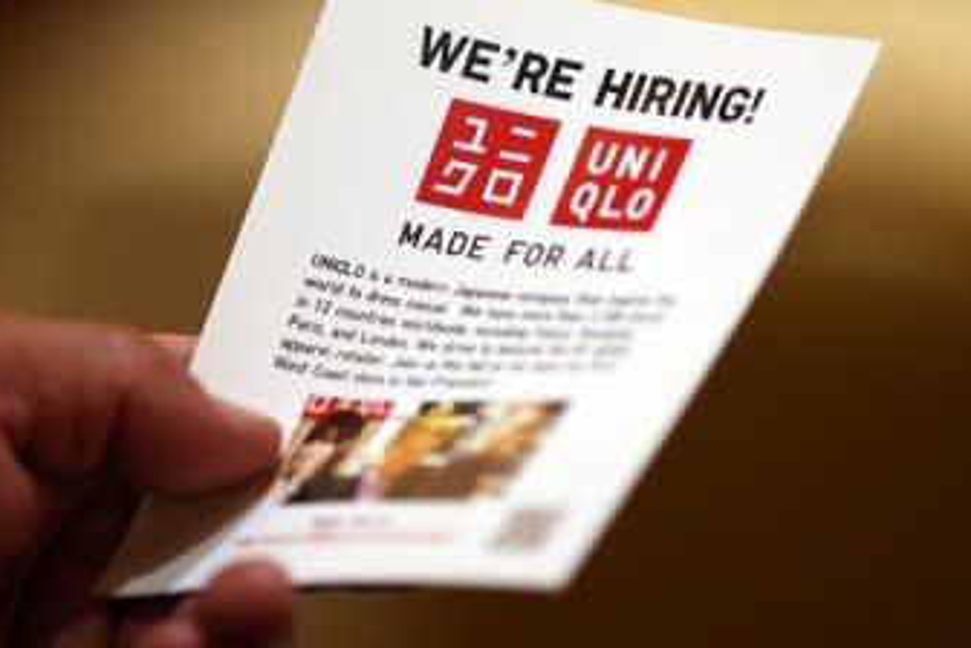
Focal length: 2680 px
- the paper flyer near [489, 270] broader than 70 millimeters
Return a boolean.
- true
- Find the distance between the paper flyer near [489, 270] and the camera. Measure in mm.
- 467 millimeters
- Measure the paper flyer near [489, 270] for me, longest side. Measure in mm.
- 140 millimeters
